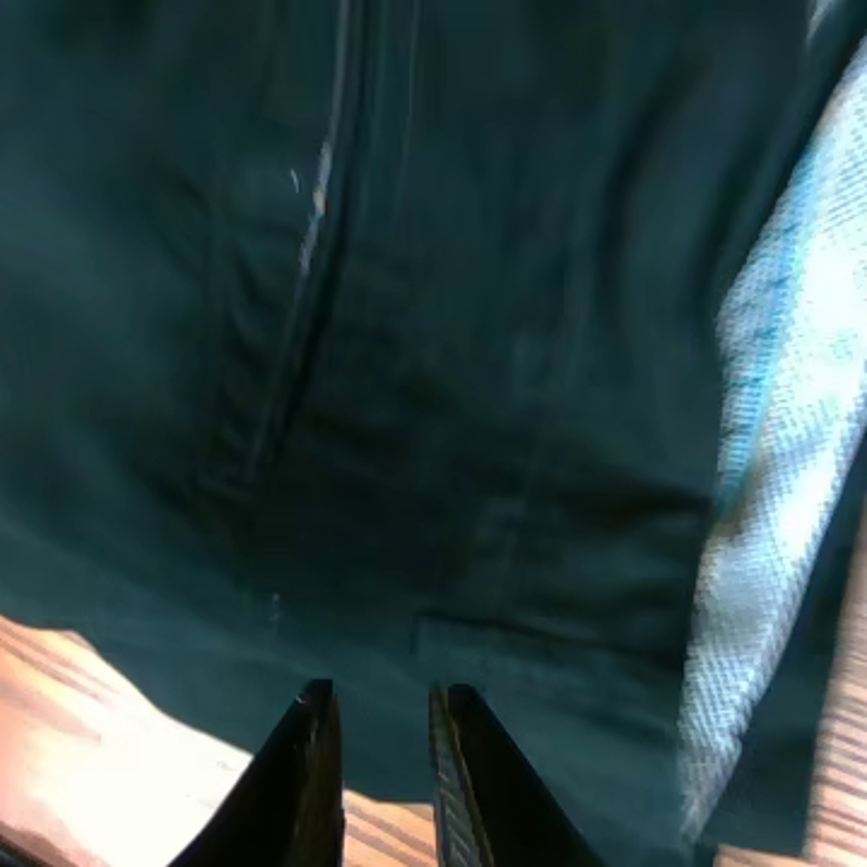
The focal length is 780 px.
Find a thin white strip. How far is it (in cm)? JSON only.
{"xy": [817, 413], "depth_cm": 17.3}
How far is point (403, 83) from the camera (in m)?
0.19
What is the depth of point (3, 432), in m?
0.27
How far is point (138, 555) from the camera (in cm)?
26.3
